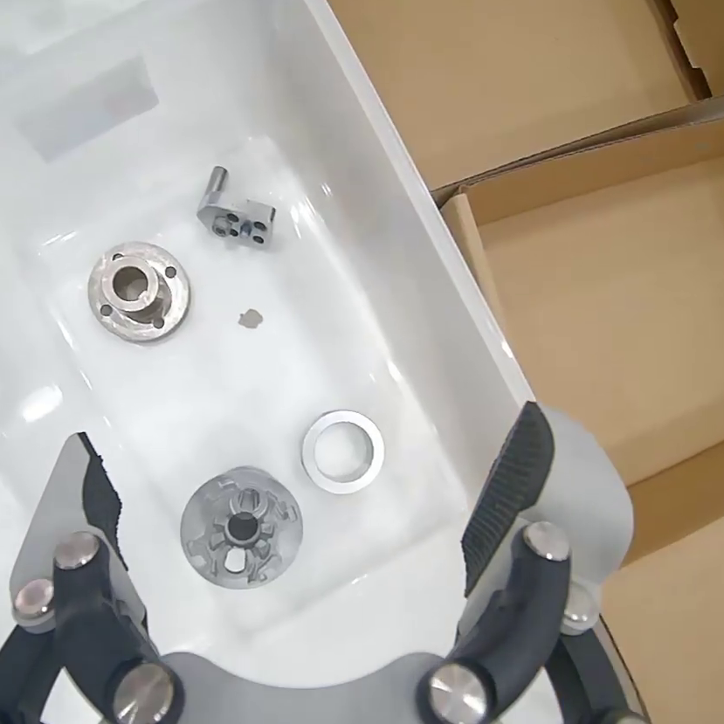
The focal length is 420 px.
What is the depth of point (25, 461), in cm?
23.7
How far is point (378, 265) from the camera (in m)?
0.250
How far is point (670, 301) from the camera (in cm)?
29.0
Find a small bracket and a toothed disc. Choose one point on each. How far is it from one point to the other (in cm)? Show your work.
Small bracket: at (238, 212), depth ≈ 24.0 cm
Toothed disc: at (243, 531), depth ≈ 20.1 cm
Offset in the image plane ≈ 16.9 cm
Depth offset = 24.0 - 20.1 = 3.9 cm
Total distance = √(offset in the image plane² + depth offset²) = √(16.9² + 3.9²) = 17.3 cm
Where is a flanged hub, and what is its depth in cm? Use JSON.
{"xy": [137, 291], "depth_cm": 23.1}
